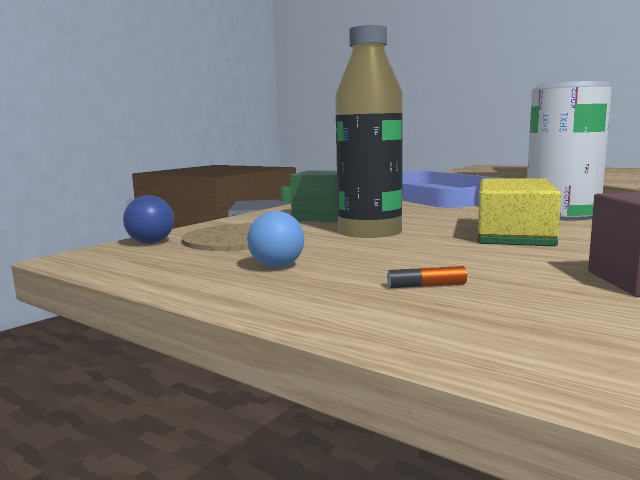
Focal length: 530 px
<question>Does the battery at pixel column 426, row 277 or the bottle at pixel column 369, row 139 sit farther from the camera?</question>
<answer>the bottle</answer>
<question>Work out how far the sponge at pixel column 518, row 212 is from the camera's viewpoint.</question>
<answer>about 38.6 cm</answer>
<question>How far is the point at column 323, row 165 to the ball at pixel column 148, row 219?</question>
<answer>about 337.6 cm</answer>
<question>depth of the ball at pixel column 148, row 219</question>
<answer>about 41.3 cm</answer>
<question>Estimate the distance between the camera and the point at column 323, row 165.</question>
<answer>about 374.6 cm</answer>
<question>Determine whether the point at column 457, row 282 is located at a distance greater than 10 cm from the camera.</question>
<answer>yes</answer>
